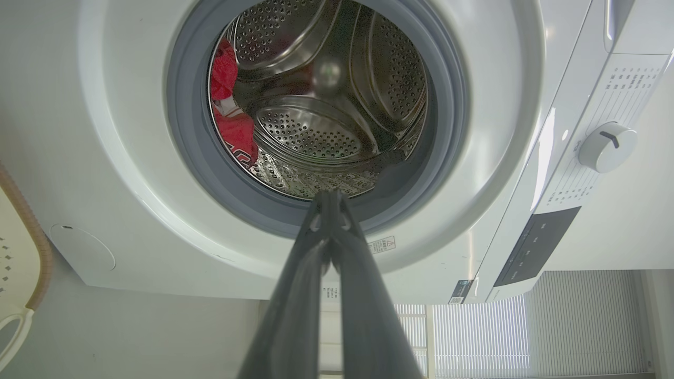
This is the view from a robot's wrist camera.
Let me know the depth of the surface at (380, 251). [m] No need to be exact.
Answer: 0.41 m
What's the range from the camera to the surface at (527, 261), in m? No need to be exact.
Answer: 0.41 m
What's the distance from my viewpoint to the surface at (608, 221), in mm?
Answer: 408 mm
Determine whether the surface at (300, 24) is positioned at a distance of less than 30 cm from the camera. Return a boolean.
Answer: false
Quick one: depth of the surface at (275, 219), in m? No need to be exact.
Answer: 0.39 m
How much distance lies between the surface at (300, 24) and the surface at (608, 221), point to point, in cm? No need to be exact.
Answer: 70 cm
